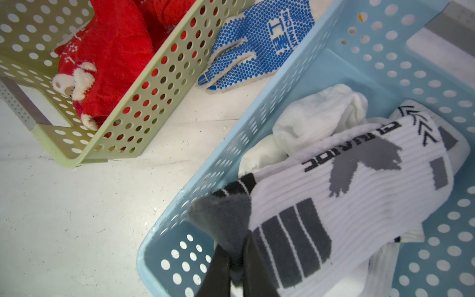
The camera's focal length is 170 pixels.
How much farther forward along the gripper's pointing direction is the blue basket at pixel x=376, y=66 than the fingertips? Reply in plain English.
Around 13.5 cm to go.

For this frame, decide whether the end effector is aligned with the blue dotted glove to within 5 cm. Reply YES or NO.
NO.

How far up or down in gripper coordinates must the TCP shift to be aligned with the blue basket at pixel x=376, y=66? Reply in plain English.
Shift 7.8 cm up.

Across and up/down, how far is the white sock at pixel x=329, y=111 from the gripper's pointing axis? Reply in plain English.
Go 8.2 cm to the right and 4.7 cm up.

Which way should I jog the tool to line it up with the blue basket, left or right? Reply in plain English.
Going by the photo, right.

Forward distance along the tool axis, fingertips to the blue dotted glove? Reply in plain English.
Around 19.5 cm forward.

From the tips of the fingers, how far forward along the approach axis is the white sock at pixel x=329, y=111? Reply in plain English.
The white sock at pixel x=329, y=111: 8.1 cm.

